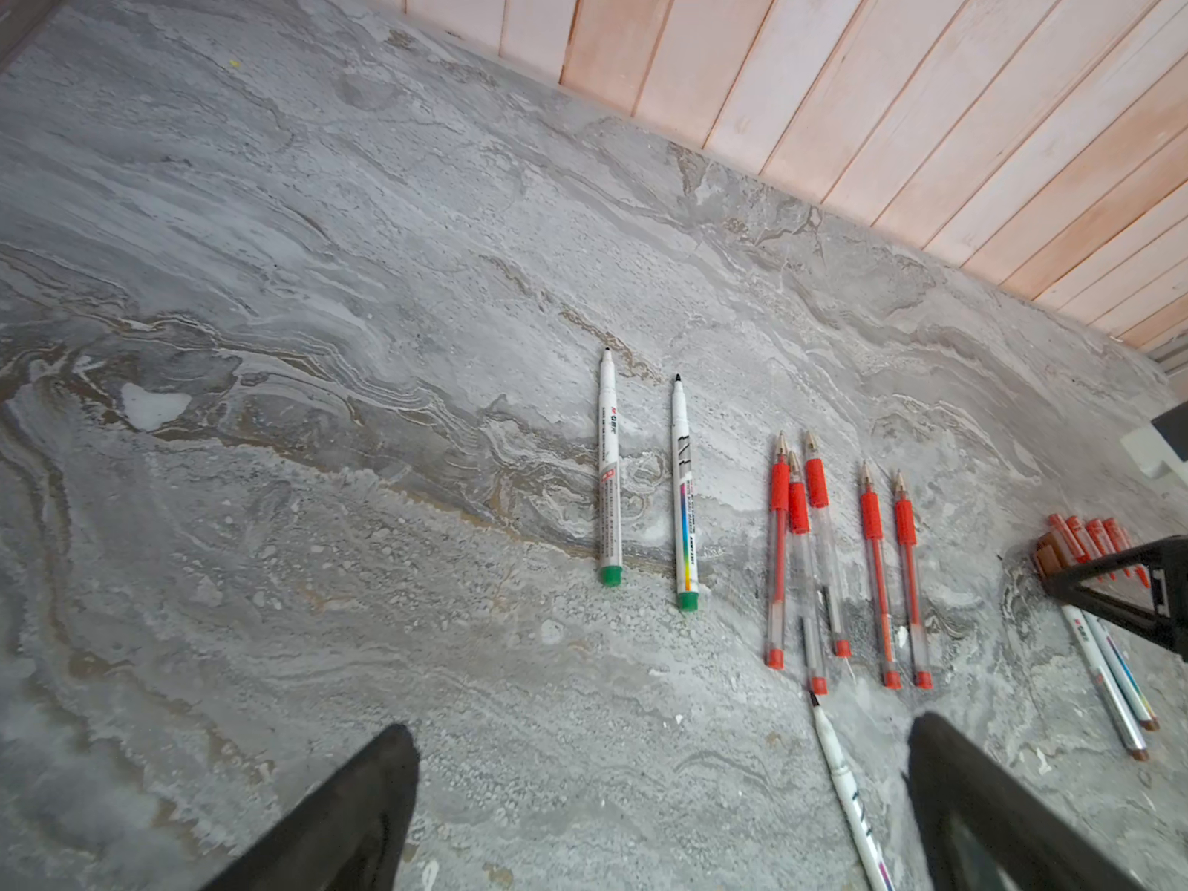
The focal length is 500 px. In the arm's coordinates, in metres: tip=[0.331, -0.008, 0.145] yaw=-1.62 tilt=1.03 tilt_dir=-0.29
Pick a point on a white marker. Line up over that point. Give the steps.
White marker: pixel (841, 771)
Spot straight below the gripper: (529, 760)
Error right in the picture ≈ 0.153 m
Error up in the picture ≈ -0.005 m
Picture right, in the arm's axes = (cos(yaw), sin(yaw)) = (cos(-1.62), sin(-1.62)) = (-0.049, -0.999)
Picture up, in the arm's axes = (-sin(yaw), cos(yaw)) = (0.999, -0.049)
Move = error right × picture right + error up × picture up = 0.153 × (-0.049, -0.999) + (-0.005) × (0.999, -0.049) = (-0.012, -0.153) m
New position = tip + move = (0.331, -0.008) + (-0.012, -0.153) = (0.319, -0.161) m
Distance to move = √((-0.012)² + (-0.153)²) = 0.153 m
Lined up before moving (within 0.02 m)? 0.153 ≥ 0.02, so no
